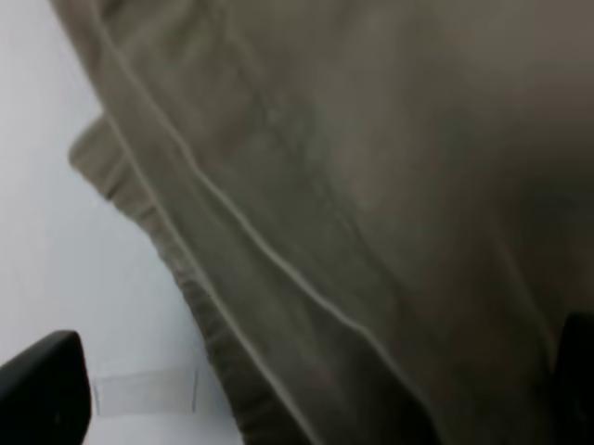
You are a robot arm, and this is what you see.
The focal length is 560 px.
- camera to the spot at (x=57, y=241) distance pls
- 170 millimetres.
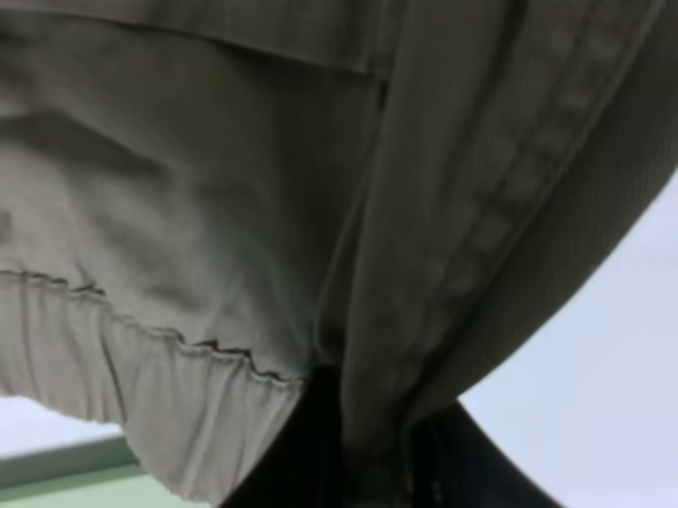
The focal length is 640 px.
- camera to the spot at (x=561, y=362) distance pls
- 228 millimetres.
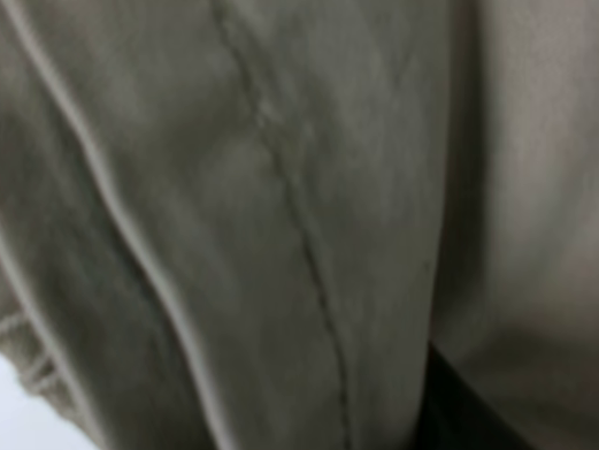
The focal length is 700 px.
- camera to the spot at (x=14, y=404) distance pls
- 207 millimetres.
